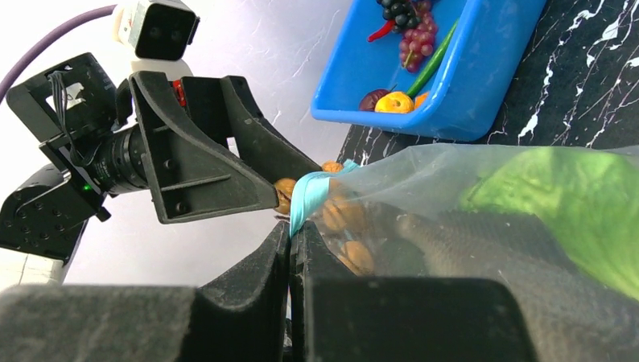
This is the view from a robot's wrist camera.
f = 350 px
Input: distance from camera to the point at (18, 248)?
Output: Maybe 10.9 in.
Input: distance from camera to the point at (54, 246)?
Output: Maybe 11.2 in.
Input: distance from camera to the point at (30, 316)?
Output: Maybe 1.3 in.
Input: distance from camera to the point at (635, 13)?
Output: Maybe 13.4 in.
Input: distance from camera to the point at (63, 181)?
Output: Maybe 10.8 in.
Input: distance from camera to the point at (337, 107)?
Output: Maybe 24.2 in.
